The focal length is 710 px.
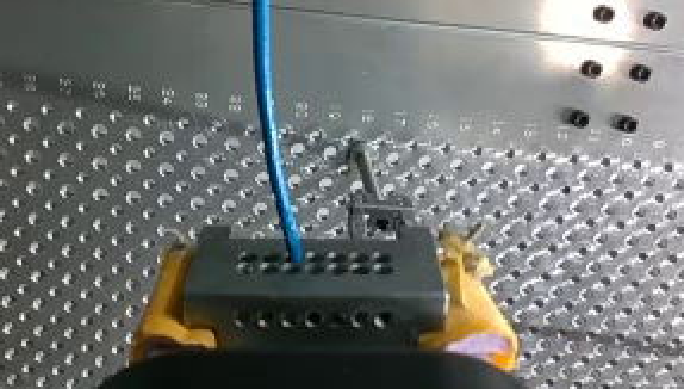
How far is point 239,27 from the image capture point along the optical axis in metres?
0.414

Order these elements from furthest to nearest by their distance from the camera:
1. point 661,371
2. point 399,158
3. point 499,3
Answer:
point 661,371, point 399,158, point 499,3

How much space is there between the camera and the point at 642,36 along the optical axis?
1.413ft

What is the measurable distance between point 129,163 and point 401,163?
0.553 ft

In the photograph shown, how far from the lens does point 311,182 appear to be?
44.7 cm

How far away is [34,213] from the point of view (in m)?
0.444

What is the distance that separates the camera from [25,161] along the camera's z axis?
1.418 ft

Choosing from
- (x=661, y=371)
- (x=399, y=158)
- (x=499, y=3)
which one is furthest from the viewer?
(x=661, y=371)

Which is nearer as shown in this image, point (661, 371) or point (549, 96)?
point (549, 96)

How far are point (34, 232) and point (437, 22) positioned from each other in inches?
11.02

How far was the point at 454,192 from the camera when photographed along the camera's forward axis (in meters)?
0.459

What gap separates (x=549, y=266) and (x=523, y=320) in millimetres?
43

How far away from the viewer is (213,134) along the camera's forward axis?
0.434 meters

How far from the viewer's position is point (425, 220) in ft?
1.506

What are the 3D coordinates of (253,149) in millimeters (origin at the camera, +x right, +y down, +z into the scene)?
(-54, -28, 438)

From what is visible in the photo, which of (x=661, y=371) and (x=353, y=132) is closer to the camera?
(x=353, y=132)

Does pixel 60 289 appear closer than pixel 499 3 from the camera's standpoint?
No

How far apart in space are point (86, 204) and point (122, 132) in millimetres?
53

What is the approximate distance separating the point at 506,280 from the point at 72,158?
11.40 inches

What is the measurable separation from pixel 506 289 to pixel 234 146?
0.667ft

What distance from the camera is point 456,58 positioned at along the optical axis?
428 mm

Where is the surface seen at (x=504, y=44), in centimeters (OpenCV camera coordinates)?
(9.4, -8.7, 42.7)

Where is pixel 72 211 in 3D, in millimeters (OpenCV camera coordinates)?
(-170, 10, 444)
